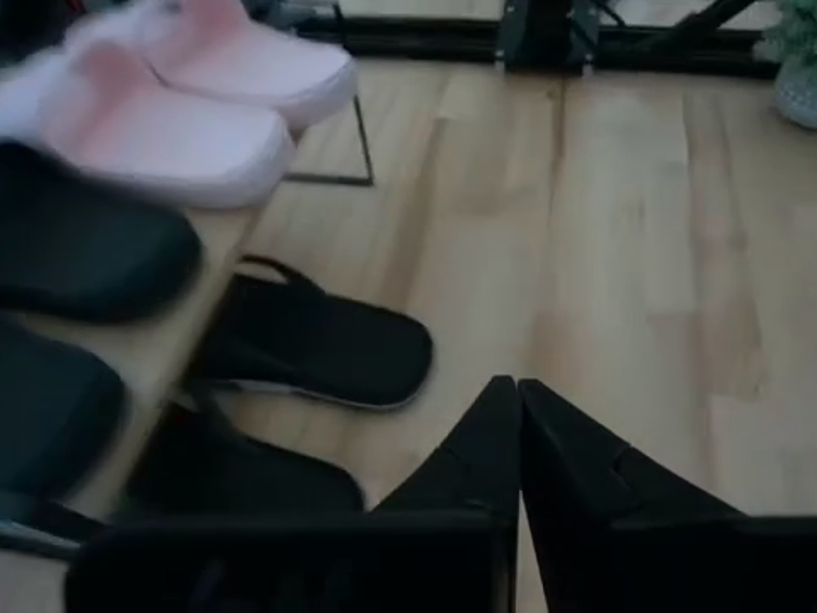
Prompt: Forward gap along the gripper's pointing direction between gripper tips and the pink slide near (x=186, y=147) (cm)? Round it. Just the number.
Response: 27

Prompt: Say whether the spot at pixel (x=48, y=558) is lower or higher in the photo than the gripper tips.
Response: lower

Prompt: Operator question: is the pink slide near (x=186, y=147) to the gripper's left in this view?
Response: yes

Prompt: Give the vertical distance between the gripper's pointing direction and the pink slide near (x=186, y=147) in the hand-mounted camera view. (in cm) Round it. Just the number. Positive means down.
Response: -4

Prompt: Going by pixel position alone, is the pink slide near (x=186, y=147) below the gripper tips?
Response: no

